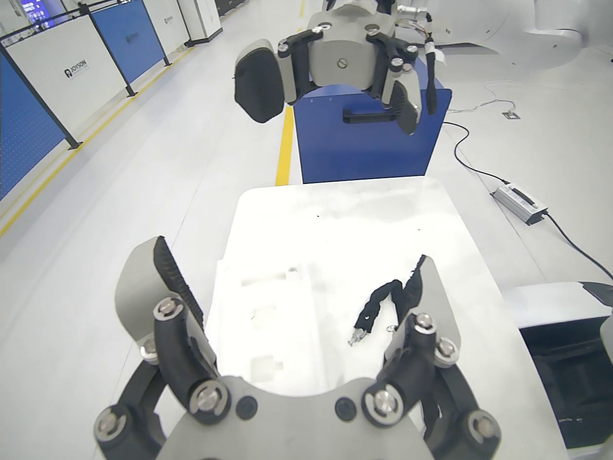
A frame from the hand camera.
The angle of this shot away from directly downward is 42°.
